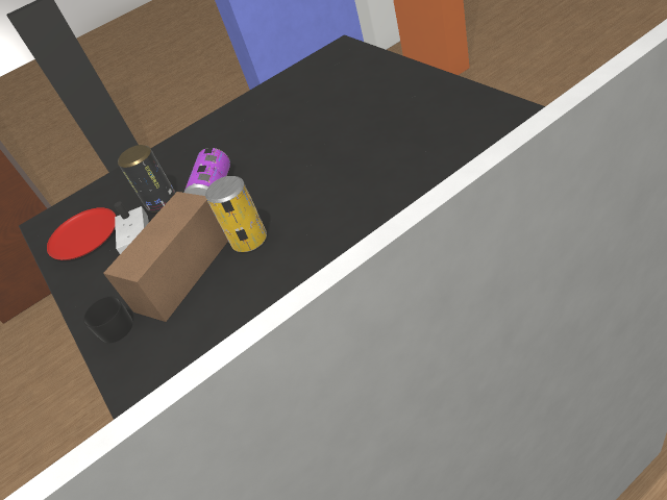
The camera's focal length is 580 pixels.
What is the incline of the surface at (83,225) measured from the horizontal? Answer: About 0 degrees.
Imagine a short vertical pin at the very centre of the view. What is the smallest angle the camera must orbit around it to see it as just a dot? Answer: About 47 degrees.
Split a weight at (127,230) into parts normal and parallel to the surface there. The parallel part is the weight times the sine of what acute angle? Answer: About 1 degree.
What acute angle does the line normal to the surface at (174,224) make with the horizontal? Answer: About 90 degrees.
